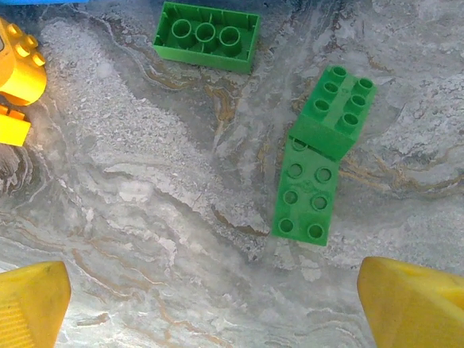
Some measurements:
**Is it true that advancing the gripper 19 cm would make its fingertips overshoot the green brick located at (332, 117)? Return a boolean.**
True

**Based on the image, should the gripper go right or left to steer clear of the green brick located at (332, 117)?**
left

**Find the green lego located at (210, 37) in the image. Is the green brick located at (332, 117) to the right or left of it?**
right

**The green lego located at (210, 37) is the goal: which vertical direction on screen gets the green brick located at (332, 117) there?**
up

